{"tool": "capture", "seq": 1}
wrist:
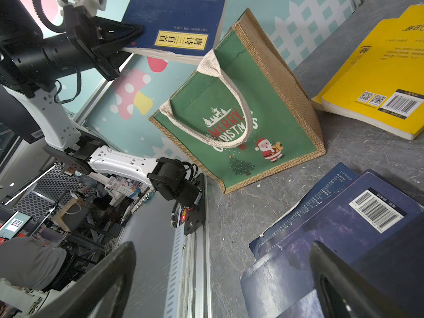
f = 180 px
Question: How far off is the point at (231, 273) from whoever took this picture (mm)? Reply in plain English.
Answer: About 306 mm from the camera.

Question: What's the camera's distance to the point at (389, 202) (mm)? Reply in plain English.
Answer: Depth: 170 mm.

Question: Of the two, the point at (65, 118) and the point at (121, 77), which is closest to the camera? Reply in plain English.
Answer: The point at (65, 118) is nearer.

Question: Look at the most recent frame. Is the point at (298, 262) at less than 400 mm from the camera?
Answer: Yes

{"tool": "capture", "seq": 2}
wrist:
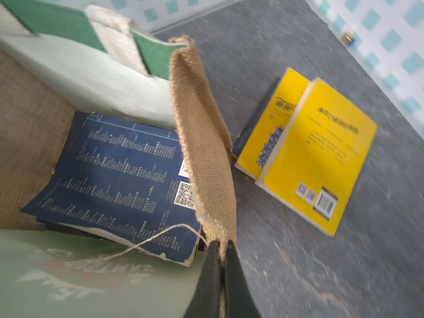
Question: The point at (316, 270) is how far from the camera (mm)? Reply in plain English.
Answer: The point at (316, 270) sits about 275 mm away.

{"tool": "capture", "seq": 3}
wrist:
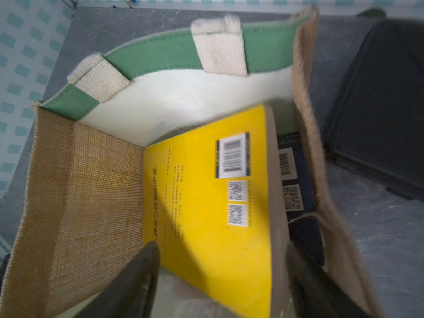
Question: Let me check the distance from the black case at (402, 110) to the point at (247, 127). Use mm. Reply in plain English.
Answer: roughly 211 mm

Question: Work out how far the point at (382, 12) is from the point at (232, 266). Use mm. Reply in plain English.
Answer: Around 454 mm.

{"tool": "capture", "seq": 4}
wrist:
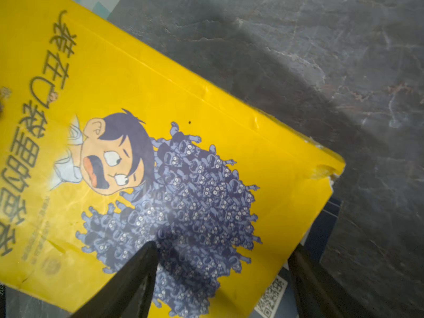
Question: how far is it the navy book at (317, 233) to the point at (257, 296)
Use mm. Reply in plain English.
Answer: They're about 49 mm apart.

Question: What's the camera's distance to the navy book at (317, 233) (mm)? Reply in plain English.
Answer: 103 mm from the camera.

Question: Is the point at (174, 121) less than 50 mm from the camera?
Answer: No

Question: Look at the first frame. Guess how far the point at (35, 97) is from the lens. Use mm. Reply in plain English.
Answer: About 370 mm.

